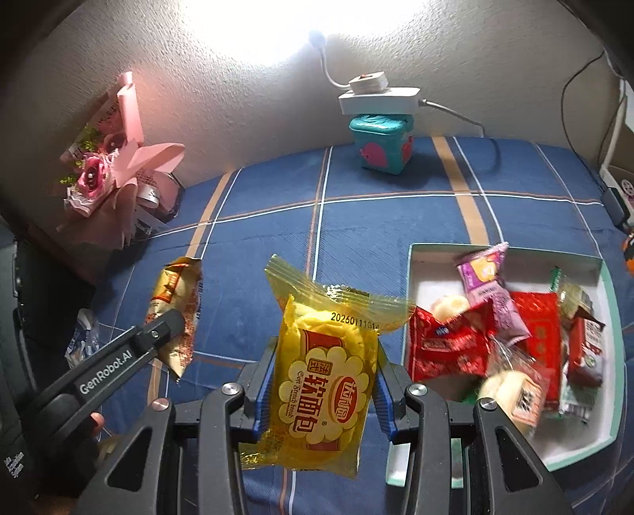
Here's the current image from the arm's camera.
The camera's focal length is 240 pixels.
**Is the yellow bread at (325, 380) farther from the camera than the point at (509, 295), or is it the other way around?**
point at (509, 295)

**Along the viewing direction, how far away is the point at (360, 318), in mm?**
99

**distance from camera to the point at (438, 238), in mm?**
262

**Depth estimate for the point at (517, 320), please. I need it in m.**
0.16

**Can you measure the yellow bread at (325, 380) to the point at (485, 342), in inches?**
6

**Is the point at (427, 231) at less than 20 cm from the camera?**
No

